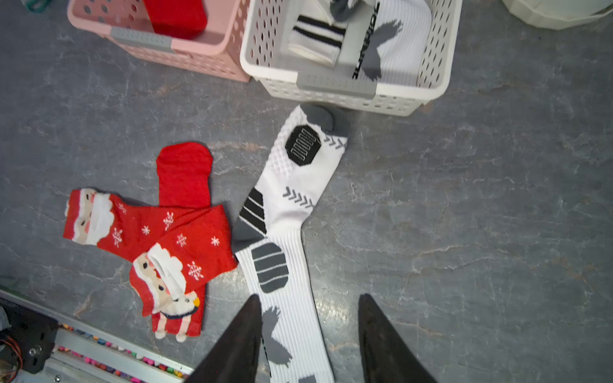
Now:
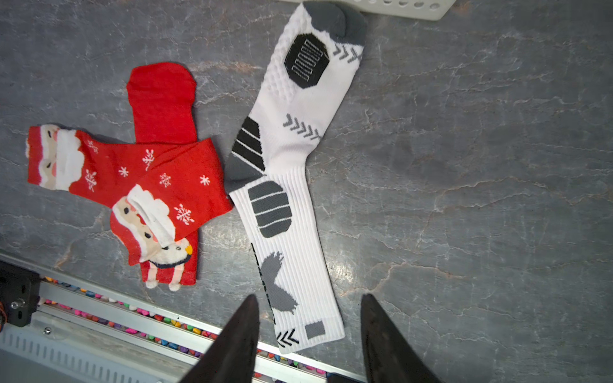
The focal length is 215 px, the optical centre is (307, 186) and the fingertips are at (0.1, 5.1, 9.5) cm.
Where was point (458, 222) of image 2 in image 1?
[435, 283]
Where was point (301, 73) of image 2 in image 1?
[298, 154]
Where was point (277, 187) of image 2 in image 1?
[276, 248]
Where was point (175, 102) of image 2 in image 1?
[195, 173]
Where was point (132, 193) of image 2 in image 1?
[151, 250]
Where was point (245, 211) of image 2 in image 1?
[248, 269]
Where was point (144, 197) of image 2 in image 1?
[162, 254]
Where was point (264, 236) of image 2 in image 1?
[263, 292]
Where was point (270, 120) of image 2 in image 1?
[272, 191]
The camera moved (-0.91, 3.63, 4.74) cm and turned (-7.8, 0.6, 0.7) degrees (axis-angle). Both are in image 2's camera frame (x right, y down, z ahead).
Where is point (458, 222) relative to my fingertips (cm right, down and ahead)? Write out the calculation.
Match in image 1: (435, 283)
Lens distortion: small
Without the rotation = (435, 283) rotated by (7.8, -0.6, -0.7) degrees = (427, 248)
Parallax in x = 427 - 458 = -31 px
Pixels from centre = 427 - 307 = 120 px
Depth = (focal length * move right - pixels from centre * move ahead) / parallax = (215 * (-0.91) - 120 * 4.74) / (-31) = (-195.65 - 568.8) / (-31) = -764.45 / (-31) = 24.7 cm
Right of the camera: about 17.4 cm
Down from the camera: about 3.9 cm
From the fingertips = (right, down, depth) - fingertips = (17.4, 3.9, 24.7) - (0.1, 5.1, 9.5) = (17.3, -1.2, 15.2) cm
Is that point where the fingertips would close? no
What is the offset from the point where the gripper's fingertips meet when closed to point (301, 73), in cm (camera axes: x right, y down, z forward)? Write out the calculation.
Match in image 1: (298, 154)
Lens distortion: small, but non-square pixels can throw off triangulation
Estimated depth: about 23.7 cm
Right of the camera: about -0.7 cm
Down from the camera: about -11.6 cm
From the fingertips = (right, down, depth) - fingertips = (-0.7, -11.6, 23.7) - (0.1, 5.1, 9.5) = (-0.8, -16.7, 14.2) cm
Is that point where the fingertips would close? no
